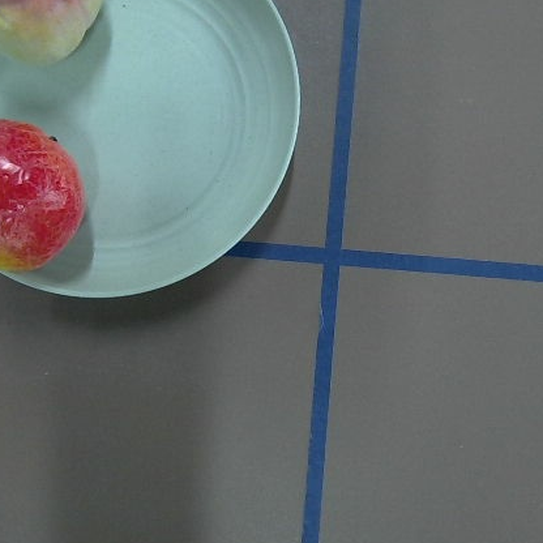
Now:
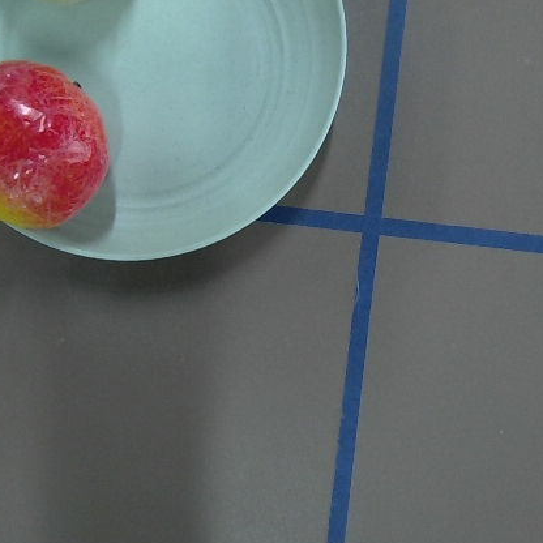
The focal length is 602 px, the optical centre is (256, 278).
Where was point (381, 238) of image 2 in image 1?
[342, 268]
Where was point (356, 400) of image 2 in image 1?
[324, 421]
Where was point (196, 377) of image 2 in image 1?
[173, 405]
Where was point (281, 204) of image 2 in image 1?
[246, 240]
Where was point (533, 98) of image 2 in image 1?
[477, 135]
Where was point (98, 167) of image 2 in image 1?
[74, 213]
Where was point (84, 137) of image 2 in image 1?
[59, 187]
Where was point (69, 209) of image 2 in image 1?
[48, 252]
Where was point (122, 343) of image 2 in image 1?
[102, 375]
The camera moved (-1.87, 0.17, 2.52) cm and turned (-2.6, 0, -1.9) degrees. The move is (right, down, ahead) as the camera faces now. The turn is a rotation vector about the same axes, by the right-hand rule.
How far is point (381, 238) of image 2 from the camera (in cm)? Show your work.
Match in image 1: (342, 268)
Lens distortion: small
Corrected for the turn = (342, 268) rotated by (2.6, 0, 1.9) degrees = (343, 244)
Disparity in x = 343 − 381 = -38 px
Pixels from centre = 343 − 256 = 87 px
Depth = (focal length × move right − pixels from centre × move ahead) / disparity = (602 × (-1.87) − 87 × 2.52) / (-38) = (-1125.74 − 219.24) / (-38) = -1344.98 / (-38) = 35.4 cm
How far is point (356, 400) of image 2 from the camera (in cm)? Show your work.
Match in image 1: (324, 421)
Lens distortion: small
Corrected for the turn = (324, 421) rotated by (2.6, 0, 1.9) degrees = (319, 395)
Disparity in x = 319 − 356 = -37 px
Pixels from centre = 319 − 256 = 63 px
Depth = (focal length × move right − pixels from centre × move ahead) / disparity = (602 × (-1.87) − 63 × 2.52) / (-37) = (-1125.74 − 158.76) / (-37) = -1284.5 / (-37) = 34.7 cm
